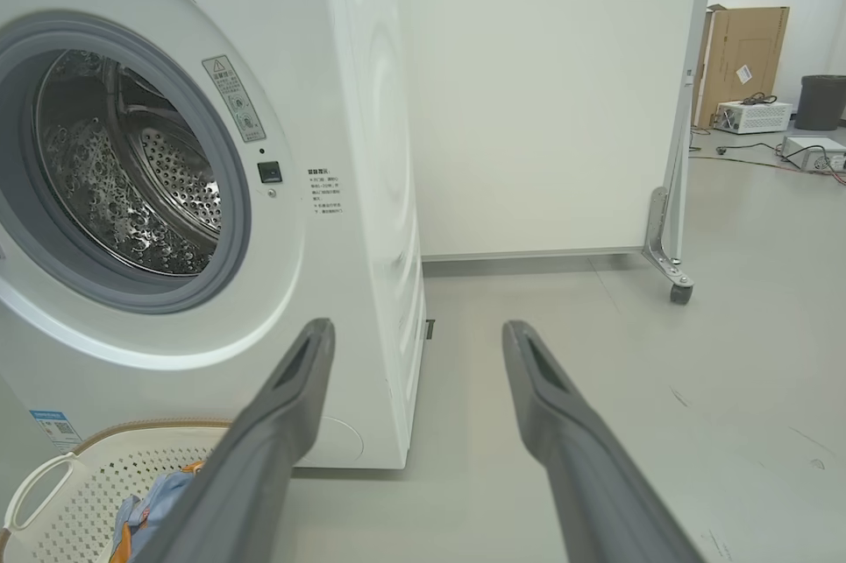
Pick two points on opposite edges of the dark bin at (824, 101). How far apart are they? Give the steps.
Physical size: about 22.4 cm
Edges: (801, 98), (844, 105)
Size in pixels = sqrt((844 - 801)^2 + (105 - 98)^2) = 44 px
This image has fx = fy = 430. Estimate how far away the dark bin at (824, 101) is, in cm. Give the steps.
Distance from the camera = focal length * physical size / size in pixels = 430 * 22.4 / 44 = 218.9 cm
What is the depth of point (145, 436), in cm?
58.3
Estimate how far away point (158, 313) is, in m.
0.53
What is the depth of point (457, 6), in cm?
84.2
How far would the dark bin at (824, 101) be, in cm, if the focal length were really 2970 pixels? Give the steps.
Distance from the camera = focal length * physical size / size in pixels = 2970 * 22.4 / 44 = 1512.0 cm
